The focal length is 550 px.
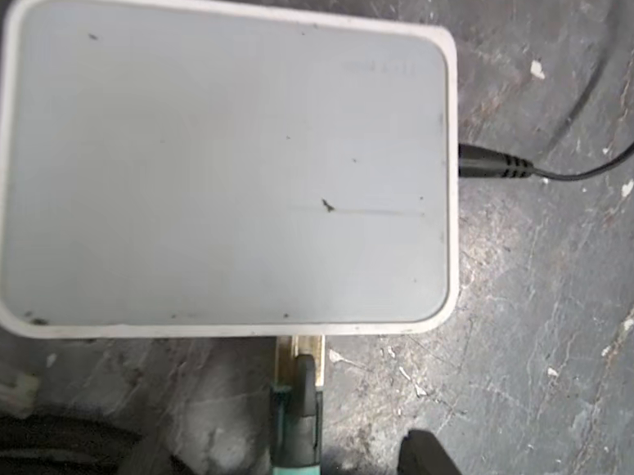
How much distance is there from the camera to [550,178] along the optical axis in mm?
175

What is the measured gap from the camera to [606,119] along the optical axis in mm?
182

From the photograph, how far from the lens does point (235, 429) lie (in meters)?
0.15

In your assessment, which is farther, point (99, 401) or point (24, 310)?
point (99, 401)

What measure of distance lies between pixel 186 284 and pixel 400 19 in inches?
3.78

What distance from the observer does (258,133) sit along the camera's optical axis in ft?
0.40

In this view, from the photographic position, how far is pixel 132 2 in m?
0.11

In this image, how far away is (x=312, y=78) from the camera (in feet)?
0.41

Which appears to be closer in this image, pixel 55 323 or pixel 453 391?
pixel 55 323

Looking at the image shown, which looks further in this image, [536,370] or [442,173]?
[536,370]

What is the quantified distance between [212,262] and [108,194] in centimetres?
2.6

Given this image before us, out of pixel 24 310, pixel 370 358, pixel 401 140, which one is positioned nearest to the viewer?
pixel 24 310

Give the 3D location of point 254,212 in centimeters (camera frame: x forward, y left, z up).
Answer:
(12.2, 1.4, 0.6)

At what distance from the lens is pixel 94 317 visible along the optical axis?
113 mm

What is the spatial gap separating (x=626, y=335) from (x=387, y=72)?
0.12 meters

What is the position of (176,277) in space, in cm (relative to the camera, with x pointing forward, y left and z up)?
(11.7, 3.0, -0.7)

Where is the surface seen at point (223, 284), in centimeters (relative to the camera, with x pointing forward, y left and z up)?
(12.0, 2.1, -0.9)

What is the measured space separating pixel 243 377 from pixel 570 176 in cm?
11.6

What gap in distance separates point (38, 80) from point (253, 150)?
0.05 meters

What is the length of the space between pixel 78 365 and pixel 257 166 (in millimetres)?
63

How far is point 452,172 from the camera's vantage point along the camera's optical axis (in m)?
0.13

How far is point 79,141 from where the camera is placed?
110 millimetres

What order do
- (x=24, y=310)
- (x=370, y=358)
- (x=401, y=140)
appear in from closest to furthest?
(x=24, y=310)
(x=401, y=140)
(x=370, y=358)
